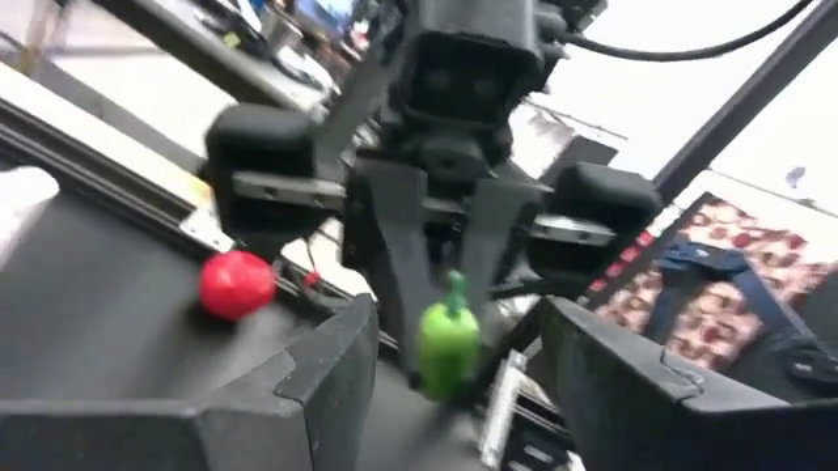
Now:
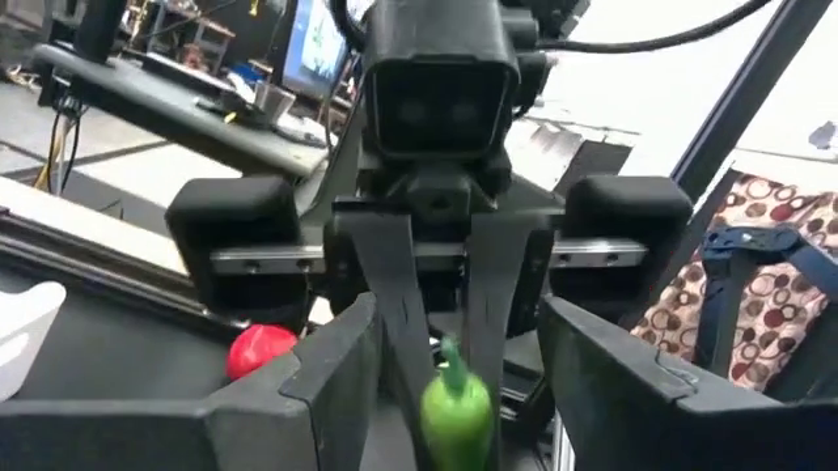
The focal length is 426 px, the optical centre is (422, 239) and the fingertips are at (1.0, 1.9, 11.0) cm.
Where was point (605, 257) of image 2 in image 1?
[579, 234]
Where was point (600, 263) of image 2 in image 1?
[573, 239]
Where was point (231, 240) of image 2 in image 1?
[254, 166]
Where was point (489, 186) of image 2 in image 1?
[491, 156]
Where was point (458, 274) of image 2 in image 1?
[453, 228]
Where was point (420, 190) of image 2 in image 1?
[437, 150]
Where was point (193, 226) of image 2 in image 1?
[225, 149]
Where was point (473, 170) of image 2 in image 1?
[480, 140]
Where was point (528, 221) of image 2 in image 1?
[525, 193]
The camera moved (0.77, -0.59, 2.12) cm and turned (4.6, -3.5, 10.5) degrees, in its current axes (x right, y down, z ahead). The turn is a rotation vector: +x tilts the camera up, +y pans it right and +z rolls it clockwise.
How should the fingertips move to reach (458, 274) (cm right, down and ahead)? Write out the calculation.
Same point in image 1: (453, 228)
Lens distortion: small, but there's too little parallax to triangulate reliably
Depth by eye ≈ 16.4 cm
Right of the camera = (x - centre x) · depth / focal length = (458 - 422) · 16.4 / 426 = 1.4 cm
Down from the camera = (y - centre y) · depth / focal length = (274 - 239) · 16.4 / 426 = 1.3 cm
Offset = (right, down, depth) - fingertips = (1.4, 1.3, 16.4) - (1.0, 1.9, 11.0) = (0.4, -0.6, 5.4) cm
Would the fingertips close on that exact spot? no
